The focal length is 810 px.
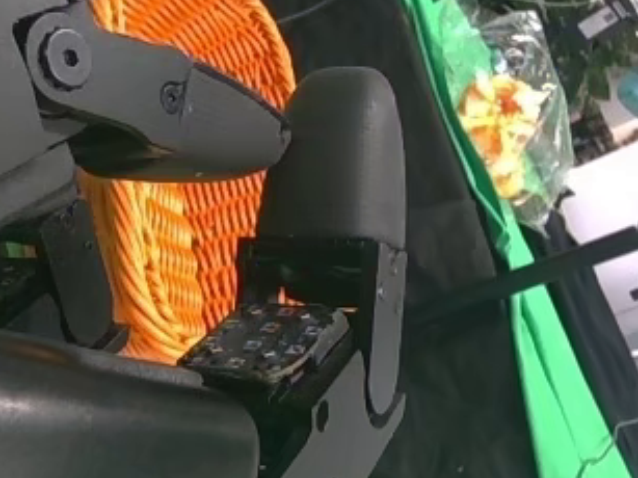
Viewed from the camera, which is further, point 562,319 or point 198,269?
point 562,319

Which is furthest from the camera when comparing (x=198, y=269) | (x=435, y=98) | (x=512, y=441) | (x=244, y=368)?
(x=435, y=98)

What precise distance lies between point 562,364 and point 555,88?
0.338 m

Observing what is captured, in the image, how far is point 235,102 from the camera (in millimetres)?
119

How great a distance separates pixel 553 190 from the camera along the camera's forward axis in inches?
41.04

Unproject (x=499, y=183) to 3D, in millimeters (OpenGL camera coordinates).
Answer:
(223, 69, -1019)

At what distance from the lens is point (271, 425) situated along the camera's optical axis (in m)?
0.114

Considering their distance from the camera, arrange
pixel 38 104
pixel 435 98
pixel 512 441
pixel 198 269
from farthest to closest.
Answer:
pixel 435 98 → pixel 512 441 → pixel 198 269 → pixel 38 104

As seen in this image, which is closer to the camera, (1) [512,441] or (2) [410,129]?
(1) [512,441]

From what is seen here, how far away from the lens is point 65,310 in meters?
0.134

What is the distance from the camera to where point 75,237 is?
137 mm

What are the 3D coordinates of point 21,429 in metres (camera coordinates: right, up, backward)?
(-0.025, -0.016, -0.067)

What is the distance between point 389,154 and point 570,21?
113.7 cm

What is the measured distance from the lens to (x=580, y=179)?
197.5 centimetres

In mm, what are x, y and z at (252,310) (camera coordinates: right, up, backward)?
(-11, -12, -132)

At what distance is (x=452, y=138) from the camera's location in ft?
3.144

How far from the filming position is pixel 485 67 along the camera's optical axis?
1.006 meters

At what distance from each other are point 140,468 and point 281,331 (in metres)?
0.049

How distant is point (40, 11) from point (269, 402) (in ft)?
0.197

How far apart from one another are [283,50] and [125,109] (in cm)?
45.0

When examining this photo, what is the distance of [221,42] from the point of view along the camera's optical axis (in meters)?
0.528

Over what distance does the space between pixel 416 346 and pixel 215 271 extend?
1.525 feet

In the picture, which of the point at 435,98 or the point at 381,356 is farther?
the point at 435,98
